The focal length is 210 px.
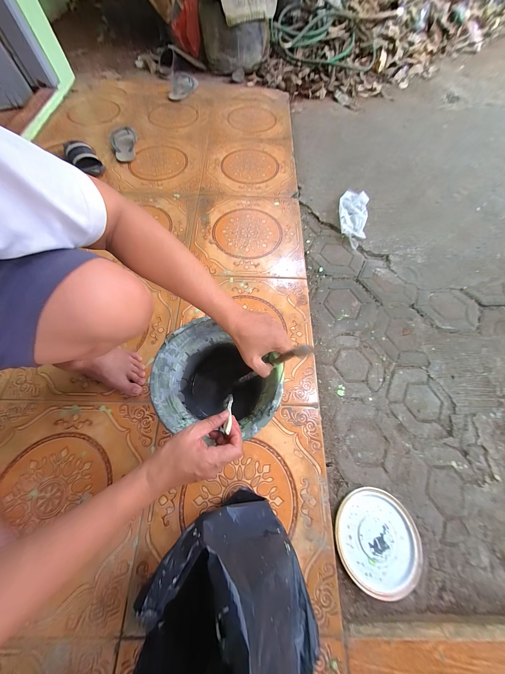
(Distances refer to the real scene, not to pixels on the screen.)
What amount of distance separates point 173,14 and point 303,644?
2.747 m

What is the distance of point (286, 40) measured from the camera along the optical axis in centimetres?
129.0

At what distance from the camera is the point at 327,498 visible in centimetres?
47.0

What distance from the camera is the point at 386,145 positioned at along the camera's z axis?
1011mm

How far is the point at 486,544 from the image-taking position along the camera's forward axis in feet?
1.523

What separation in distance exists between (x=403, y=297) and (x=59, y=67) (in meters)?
1.987

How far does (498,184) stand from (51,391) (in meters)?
1.846

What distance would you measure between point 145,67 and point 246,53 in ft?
2.171

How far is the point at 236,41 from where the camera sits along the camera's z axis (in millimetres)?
1227

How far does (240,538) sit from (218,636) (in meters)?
0.100

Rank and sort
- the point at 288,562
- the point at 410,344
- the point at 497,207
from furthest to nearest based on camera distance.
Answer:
the point at 497,207 → the point at 410,344 → the point at 288,562

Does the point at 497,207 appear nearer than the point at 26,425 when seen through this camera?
No

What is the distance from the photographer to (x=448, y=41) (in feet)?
4.864

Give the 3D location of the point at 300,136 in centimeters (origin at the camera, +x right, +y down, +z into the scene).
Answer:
(24.2, -100.5, 107.4)

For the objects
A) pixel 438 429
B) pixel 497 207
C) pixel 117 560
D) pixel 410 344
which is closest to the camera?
pixel 117 560

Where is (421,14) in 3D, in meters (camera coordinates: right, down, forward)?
(1.159, -2.212, 1.466)

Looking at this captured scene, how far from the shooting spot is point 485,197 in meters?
0.912

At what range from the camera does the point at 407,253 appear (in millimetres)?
786

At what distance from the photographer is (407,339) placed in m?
0.653

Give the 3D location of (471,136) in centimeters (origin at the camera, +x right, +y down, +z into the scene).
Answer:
(113.9, -104.0, 111.0)

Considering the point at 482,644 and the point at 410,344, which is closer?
the point at 482,644

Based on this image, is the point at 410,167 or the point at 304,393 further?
the point at 410,167

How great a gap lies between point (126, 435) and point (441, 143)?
1801 mm
